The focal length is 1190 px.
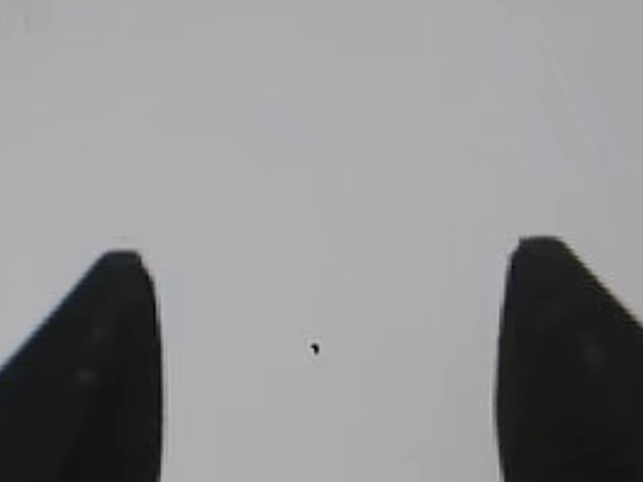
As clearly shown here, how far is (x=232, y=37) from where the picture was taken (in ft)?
1.385

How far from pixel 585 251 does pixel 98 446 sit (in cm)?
29.9

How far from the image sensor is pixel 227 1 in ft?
1.416

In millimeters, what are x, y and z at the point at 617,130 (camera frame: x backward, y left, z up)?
(-399, -100, 37)

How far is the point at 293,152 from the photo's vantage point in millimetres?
397

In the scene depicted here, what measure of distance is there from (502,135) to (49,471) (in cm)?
33.0

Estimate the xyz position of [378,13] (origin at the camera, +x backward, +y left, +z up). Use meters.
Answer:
(-0.427, -0.021, 0.082)

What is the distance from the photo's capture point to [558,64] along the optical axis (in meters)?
0.414

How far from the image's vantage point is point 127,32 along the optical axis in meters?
0.425

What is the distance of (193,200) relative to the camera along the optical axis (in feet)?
1.275

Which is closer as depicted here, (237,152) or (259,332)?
(259,332)

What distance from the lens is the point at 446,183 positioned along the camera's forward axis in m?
0.390

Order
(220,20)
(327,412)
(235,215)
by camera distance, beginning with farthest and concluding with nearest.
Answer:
(220,20) > (235,215) > (327,412)

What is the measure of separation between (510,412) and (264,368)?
9.71 inches

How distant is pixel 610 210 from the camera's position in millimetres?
384

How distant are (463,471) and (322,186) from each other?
0.102 metres

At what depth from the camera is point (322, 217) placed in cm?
38.4

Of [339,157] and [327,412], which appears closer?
[327,412]

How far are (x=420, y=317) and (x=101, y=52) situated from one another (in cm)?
15.0

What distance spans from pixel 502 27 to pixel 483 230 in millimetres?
85

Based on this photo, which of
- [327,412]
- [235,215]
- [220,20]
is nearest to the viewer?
[327,412]

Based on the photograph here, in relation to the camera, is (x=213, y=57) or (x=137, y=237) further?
(x=213, y=57)

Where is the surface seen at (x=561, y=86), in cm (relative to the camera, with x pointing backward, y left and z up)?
(-40.9, -8.3, 5.3)
